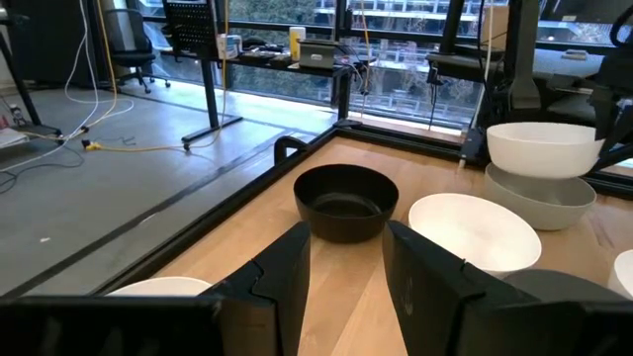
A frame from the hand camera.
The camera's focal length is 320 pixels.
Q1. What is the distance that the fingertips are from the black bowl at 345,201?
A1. 44.2 centimeters

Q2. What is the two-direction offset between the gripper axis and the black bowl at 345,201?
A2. 3.3 centimeters to the right, 16.4 centimeters down

